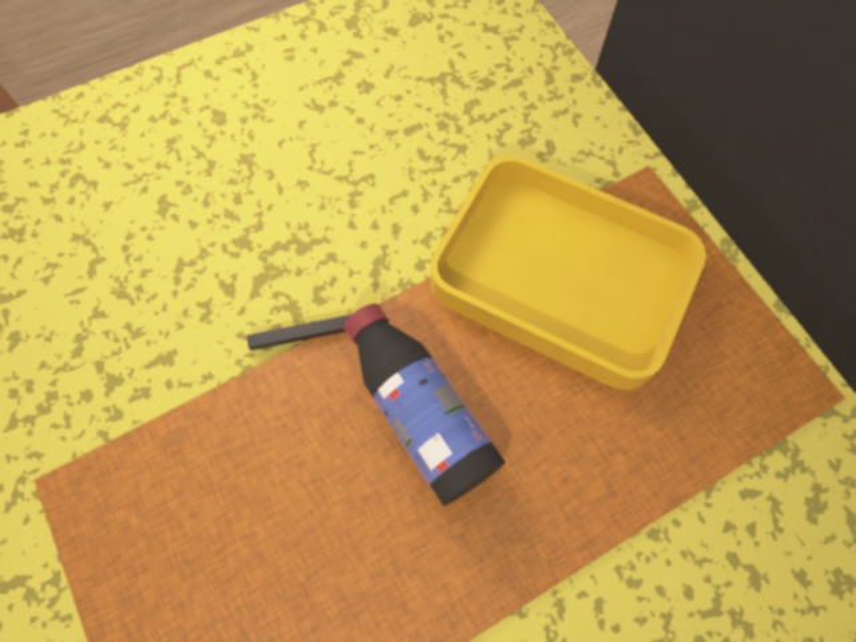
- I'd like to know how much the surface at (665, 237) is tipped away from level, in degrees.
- Approx. 89°
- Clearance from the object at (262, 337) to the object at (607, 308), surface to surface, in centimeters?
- Approx. 5.4 cm
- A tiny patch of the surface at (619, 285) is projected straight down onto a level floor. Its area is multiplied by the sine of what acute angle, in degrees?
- Approx. 90°
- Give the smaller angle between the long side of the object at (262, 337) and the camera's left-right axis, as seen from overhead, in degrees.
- Approx. 13°
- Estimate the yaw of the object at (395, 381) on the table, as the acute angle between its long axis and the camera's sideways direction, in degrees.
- Approx. 57°
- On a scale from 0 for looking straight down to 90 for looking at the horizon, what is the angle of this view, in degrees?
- Approx. 23°
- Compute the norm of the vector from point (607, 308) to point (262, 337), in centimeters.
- Approx. 25.8 cm
